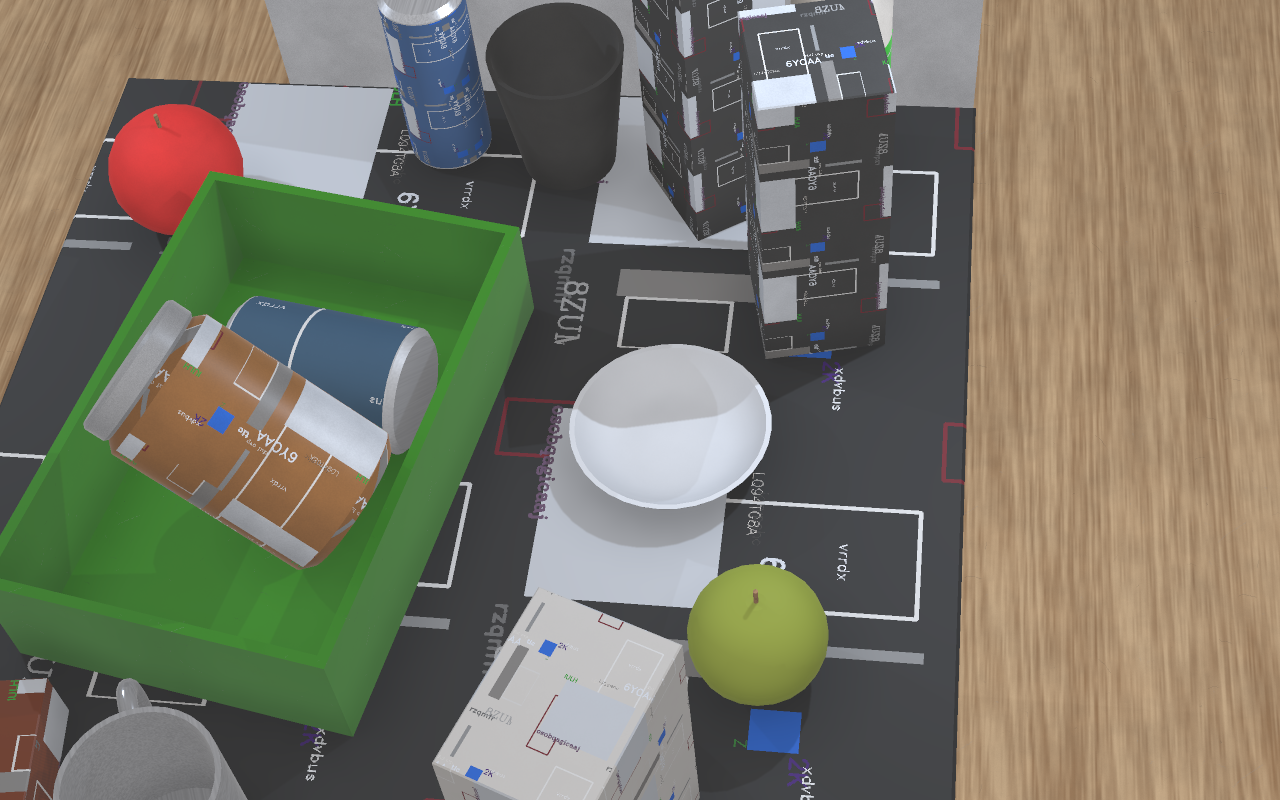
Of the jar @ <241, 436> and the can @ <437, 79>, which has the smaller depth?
the jar
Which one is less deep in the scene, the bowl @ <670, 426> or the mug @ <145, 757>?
the mug
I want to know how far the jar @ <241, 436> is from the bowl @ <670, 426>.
0.273 meters
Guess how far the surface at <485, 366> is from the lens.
1.111 meters
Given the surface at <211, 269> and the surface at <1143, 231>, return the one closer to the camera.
the surface at <211, 269>
